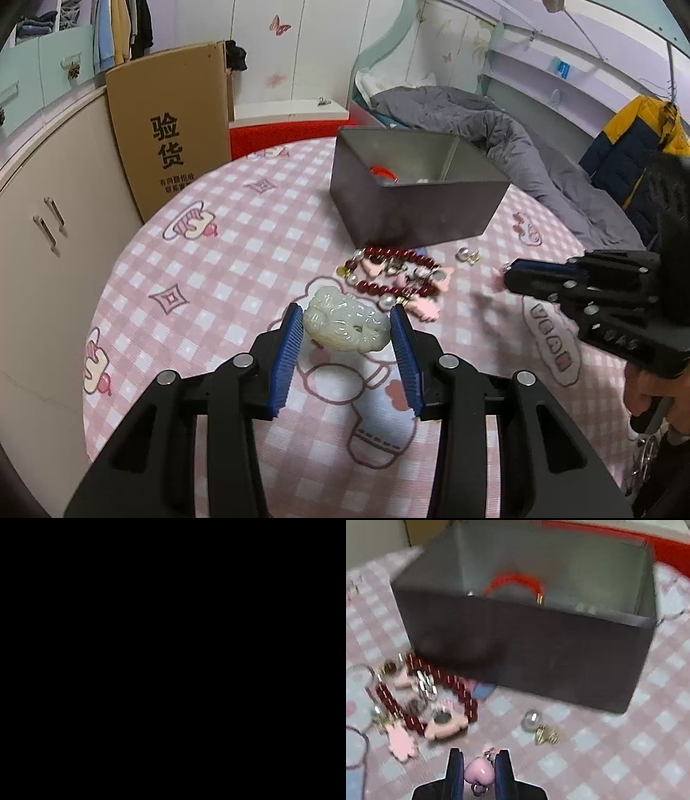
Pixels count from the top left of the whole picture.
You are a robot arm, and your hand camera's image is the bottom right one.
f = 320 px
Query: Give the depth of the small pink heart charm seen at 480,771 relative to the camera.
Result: 12.7 cm.
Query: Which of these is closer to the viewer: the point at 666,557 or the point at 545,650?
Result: The point at 545,650.
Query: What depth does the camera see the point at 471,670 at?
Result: 19.7 cm.
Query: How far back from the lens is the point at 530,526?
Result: 21.4 cm.
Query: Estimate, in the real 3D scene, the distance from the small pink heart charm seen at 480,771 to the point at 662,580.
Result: 24.9 cm.
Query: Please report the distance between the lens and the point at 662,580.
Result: 27.9 cm.
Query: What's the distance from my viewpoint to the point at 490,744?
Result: 17.2 cm.
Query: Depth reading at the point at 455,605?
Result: 16.3 cm.
